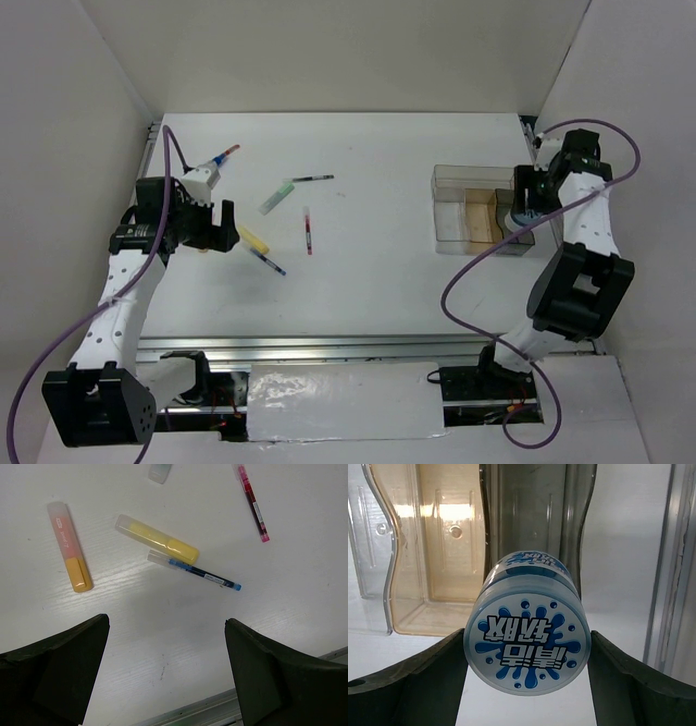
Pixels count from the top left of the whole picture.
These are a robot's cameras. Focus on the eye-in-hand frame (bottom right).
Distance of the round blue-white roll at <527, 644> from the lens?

around 4.8 inches

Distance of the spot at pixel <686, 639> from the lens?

around 11.5 inches

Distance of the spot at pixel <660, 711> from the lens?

around 2.1 inches

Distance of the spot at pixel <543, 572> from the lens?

around 5.3 inches

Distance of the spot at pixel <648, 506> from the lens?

around 9.8 inches

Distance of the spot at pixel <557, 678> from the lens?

around 5.0 inches

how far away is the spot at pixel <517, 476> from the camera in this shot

around 9.7 inches

